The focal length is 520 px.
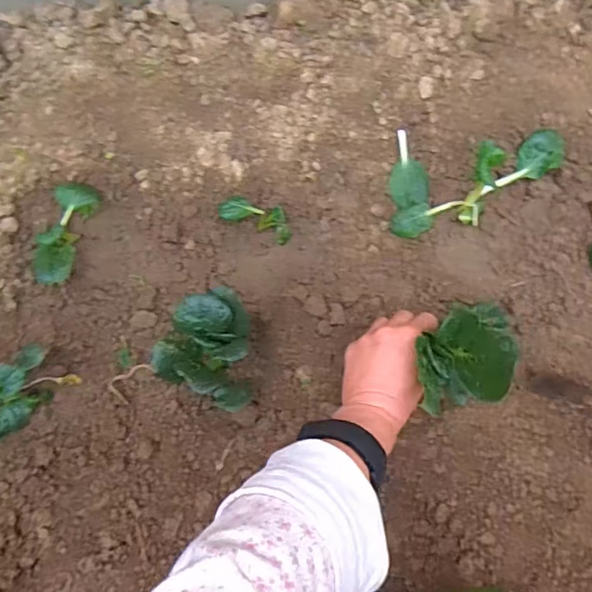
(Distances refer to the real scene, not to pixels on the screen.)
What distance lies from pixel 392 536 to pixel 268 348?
22.3cm

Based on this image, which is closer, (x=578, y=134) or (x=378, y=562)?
(x=378, y=562)

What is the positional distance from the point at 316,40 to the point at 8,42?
1.129ft

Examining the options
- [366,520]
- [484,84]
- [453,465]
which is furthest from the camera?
[484,84]

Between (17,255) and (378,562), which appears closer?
(378,562)

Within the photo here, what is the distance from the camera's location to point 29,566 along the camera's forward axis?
1.682 ft

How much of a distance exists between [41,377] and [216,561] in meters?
0.408

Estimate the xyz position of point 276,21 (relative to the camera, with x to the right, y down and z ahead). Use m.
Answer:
(-0.021, -0.296, 0.564)

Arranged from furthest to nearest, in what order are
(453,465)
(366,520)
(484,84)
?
(484,84)
(453,465)
(366,520)

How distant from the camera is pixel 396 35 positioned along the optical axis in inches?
21.97

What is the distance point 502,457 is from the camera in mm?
511

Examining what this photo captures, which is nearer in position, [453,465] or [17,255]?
[453,465]

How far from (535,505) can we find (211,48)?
57.5 cm

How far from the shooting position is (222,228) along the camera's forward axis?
589 millimetres

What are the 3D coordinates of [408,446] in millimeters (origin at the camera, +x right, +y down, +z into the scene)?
(112, 150, 520)

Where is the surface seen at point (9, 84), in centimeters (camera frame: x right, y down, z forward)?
(-32.3, -23.9, 58.8)

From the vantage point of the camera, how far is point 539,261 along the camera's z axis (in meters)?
0.556

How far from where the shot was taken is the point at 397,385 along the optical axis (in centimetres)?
42.8

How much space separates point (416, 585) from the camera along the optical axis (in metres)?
0.488

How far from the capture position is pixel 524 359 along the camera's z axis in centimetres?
53.4

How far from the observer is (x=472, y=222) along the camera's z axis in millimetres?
571

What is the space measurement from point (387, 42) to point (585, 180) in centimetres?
26.2

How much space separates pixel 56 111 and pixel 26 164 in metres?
0.070
